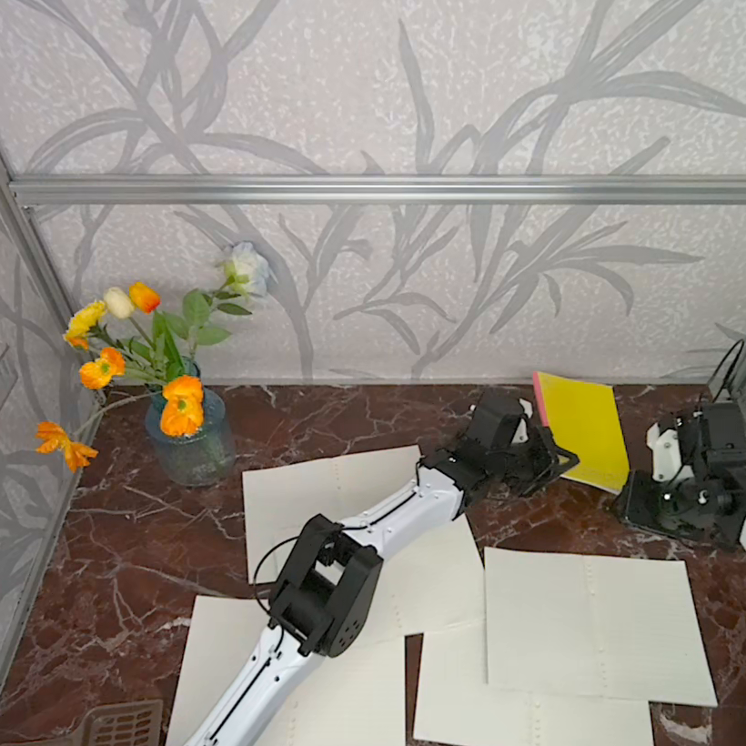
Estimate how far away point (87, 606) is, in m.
0.959
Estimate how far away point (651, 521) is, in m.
0.773
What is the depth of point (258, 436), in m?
1.163
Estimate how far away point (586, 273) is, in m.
1.111
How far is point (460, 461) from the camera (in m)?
0.862
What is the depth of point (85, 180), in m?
0.958
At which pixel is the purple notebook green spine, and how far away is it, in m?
(604, 626), 0.929 m
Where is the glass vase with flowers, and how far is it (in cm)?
(137, 343), 95.9 cm
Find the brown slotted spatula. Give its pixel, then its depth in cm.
(145, 720), 84.7 cm
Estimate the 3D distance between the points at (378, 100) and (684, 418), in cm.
57.2
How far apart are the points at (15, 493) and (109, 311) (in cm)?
32.5
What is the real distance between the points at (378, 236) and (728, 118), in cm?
51.1
